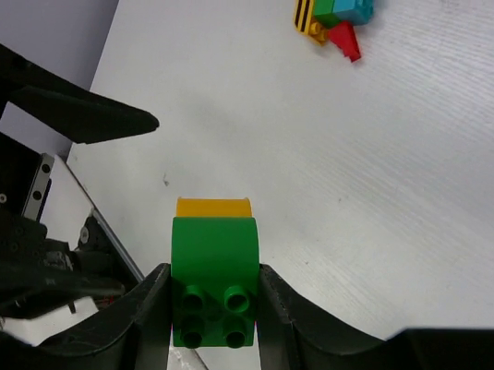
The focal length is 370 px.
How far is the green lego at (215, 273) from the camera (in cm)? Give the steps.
Real size ≈ 4.8 cm
Edge pixels: (215, 218), (215, 345)
Size in the image = 345 - 218 = 127 px
Depth = focal length · real size / size in the image = 370 · 4.8 / 127 = 14.0 cm
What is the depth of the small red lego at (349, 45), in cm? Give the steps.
Real size ≈ 3.5 cm
Edge pixels: (337, 26), (358, 58)
Size in the image = √((358 - 337)² + (58 - 26)²) = 38 px
Depth = focal length · real size / size in the image = 370 · 3.5 / 38 = 34.1 cm
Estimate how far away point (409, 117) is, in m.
0.293
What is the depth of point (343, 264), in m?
0.331
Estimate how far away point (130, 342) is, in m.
0.077
